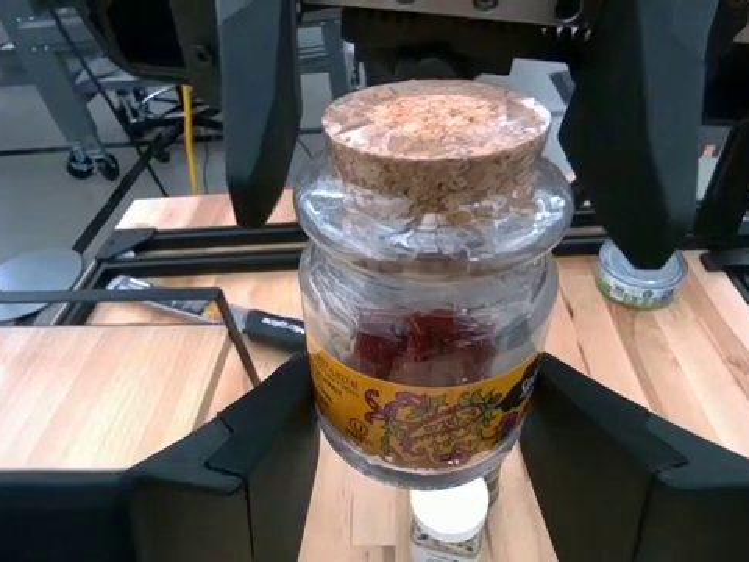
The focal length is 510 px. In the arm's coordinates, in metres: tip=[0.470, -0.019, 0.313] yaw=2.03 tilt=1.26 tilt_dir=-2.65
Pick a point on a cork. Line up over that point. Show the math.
Cork: pixel (436, 145)
Going straight down, the gripper lands at: (422, 374)
Offset right in the picture ≈ 0.004 m
Offset up in the picture ≈ -0.017 m (as if seen from straight overhead; perspective puts the point's pixel above the landing spot)
Picture right, in the arm's axes = (cos(yaw), sin(yaw)) = (cos(2.03), sin(2.03)) = (-0.443, 0.896)
Picture up, in the arm's axes = (-sin(yaw), cos(yaw)) = (-0.896, -0.443)
Move = offset right * picture right + offset up * picture up = 0.004 * (-0.443, 0.896) + (-0.017) * (-0.896, -0.443) = (0.013, 0.011) m
Target = tip + move = (0.470, -0.019) + (0.013, 0.011) = (0.483, -0.008) m
Distance to move = sqrt(0.013^2 + 0.011^2) = 0.017 m
Lined up before the move (within 0.02 m)? 0.017 < 0.02, so yes
